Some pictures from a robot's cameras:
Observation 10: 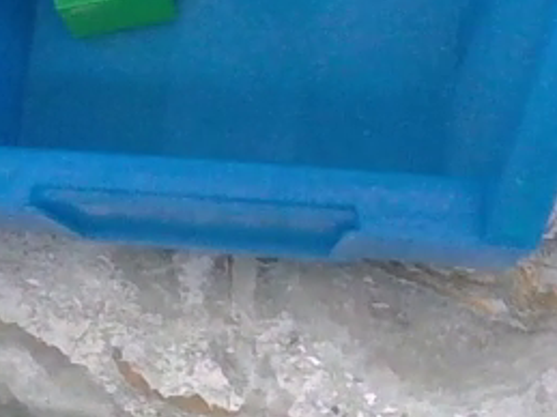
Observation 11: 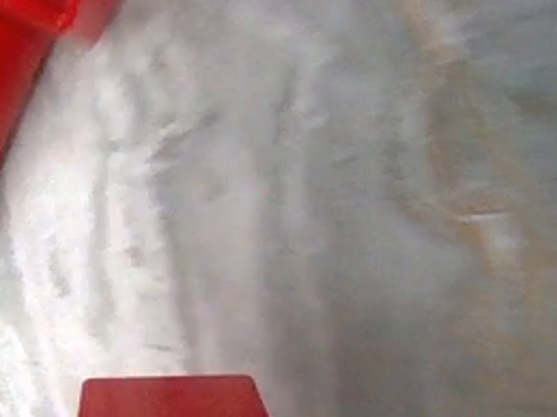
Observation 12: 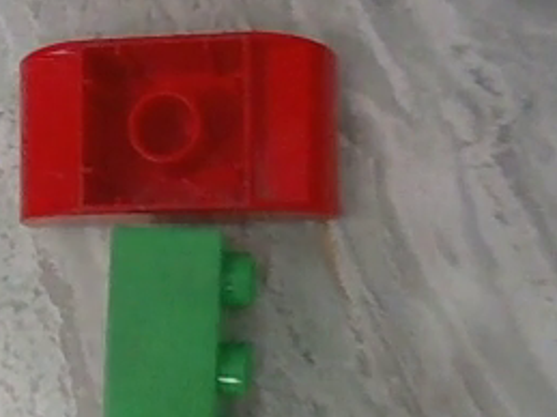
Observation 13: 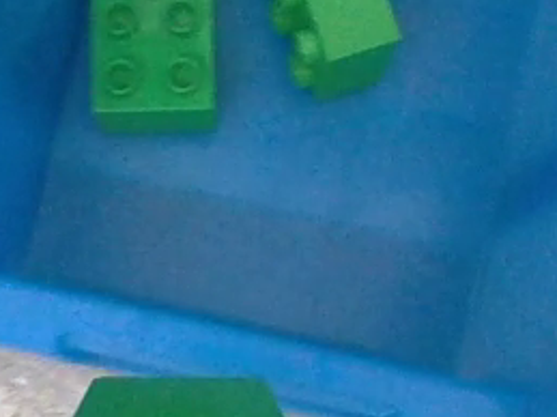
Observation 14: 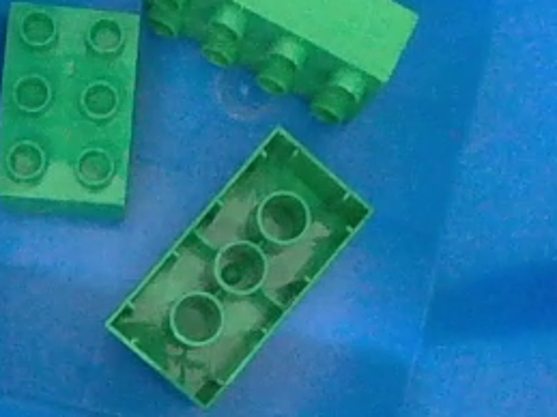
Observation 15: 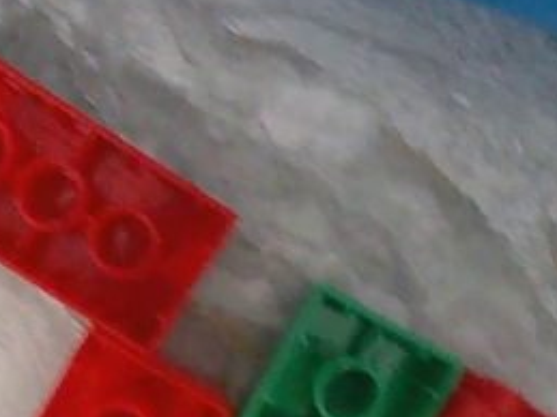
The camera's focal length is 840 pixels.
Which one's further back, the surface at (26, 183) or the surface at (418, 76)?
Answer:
The surface at (418, 76).
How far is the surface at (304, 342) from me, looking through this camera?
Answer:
15.8 cm.
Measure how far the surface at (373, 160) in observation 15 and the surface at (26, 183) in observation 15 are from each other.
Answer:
7.2 cm.
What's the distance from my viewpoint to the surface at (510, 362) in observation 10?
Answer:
23.3 cm.
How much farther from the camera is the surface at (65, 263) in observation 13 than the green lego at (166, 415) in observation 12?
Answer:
9.4 cm.
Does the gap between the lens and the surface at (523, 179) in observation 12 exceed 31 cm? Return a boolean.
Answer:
False
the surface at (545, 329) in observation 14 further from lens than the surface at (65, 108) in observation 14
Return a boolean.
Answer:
False
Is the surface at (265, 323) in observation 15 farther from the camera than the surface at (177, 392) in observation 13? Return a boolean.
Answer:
True
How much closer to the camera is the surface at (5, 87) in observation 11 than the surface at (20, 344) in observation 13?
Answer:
6.4 cm.
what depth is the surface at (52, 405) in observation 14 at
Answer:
20.0 cm.
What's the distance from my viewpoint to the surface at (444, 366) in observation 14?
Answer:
20.4 cm.
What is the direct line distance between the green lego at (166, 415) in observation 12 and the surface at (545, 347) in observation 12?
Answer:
7.7 cm.
